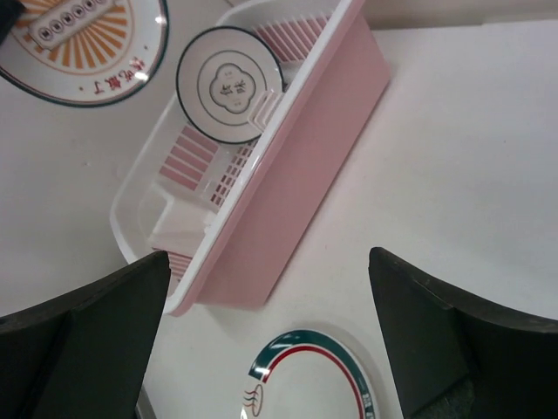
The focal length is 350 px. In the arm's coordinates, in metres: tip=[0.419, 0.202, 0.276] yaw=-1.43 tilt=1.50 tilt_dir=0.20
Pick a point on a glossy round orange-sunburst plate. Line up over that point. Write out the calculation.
Glossy round orange-sunburst plate: at (74, 52)
Going straight down, the gripper lands at: (443, 353)
Error right in the image ~ -0.195 m
Error up in the image ~ 0.262 m
Image right, in the arm's axes = (cos(yaw), sin(yaw)) = (cos(-1.43), sin(-1.43)) = (0.140, -0.990)
Image up, in the arm's axes = (-sin(yaw), cos(yaw)) = (0.990, 0.140)
Move = error right * image right + error up * image up = -0.195 * (0.140, -0.990) + 0.262 * (0.990, 0.140) = (0.232, 0.230) m
Target = tip + move = (0.419, 0.202) + (0.232, 0.230) = (0.651, 0.432) m
Length of the move = sqrt(0.232**2 + 0.230**2) = 0.327 m
Lined up already (within 0.02 m)? 0.327 >= 0.02, so no
